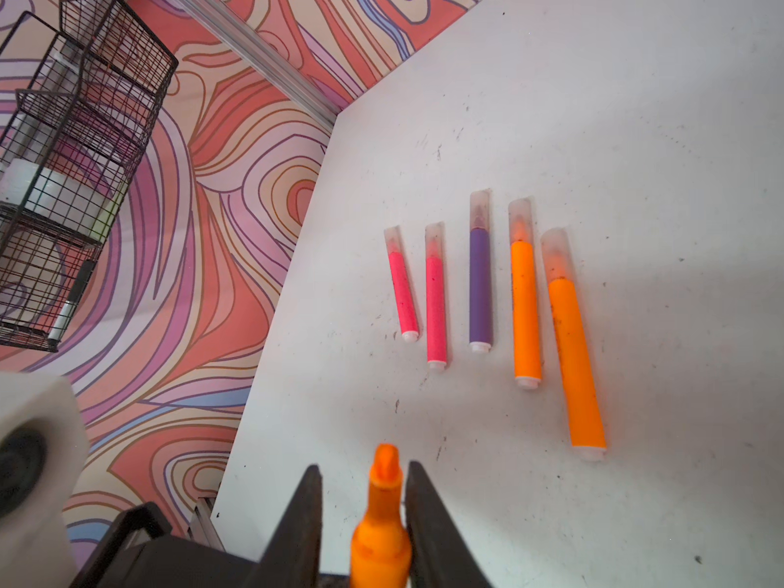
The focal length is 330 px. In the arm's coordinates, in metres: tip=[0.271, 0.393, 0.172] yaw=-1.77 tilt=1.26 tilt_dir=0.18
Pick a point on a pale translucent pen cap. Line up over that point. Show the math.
Pale translucent pen cap: at (480, 208)
Where the gripper would land: (573, 507)
Gap right in the image: about 0.006 m, after correcting for the viewing angle (in raw pixels, the point is left of the landing spot)
Gap up in the image: about 0.207 m
Image right, in the arm's axes = (cos(yaw), sin(yaw)) = (cos(-1.77), sin(-1.77)) = (-0.198, -0.980)
Image up, in the arm's axes = (-sin(yaw), cos(yaw)) = (0.980, -0.198)
Move = gap right * image right + gap up * image up = 0.006 * (-0.198, -0.980) + 0.207 * (0.980, -0.198) = (0.202, -0.047) m
Target = tip + move = (0.271, 0.393) + (0.202, -0.047) = (0.473, 0.346) m
Distance to move = sqrt(0.202^2 + (-0.047)^2) = 0.207 m
Lined up to begin with (within 0.02 m)? 0.207 >= 0.02, so no
